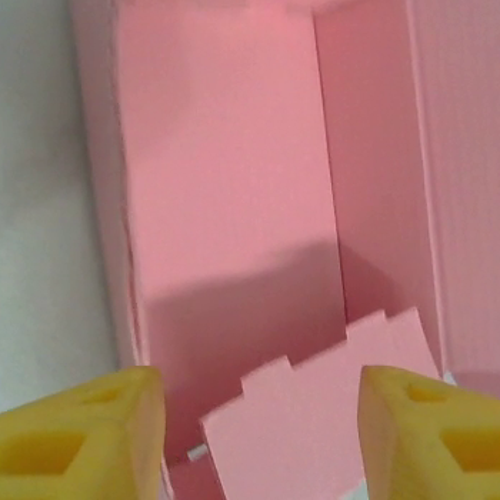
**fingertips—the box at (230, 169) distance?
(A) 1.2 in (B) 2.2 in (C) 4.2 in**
C

